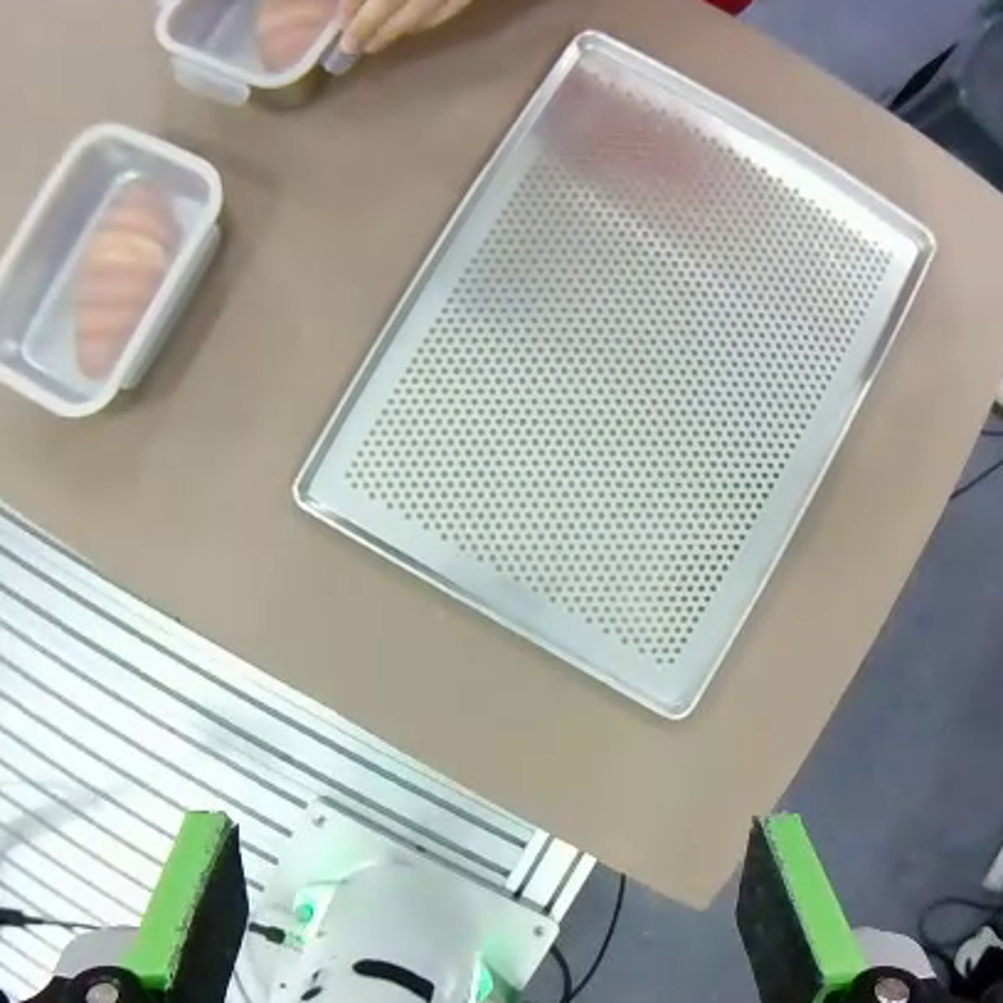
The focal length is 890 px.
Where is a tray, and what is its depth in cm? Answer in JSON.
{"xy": [617, 370], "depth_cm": 58.7}
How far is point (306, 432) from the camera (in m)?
0.589
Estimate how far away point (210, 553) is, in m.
0.592
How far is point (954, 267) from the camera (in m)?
0.586
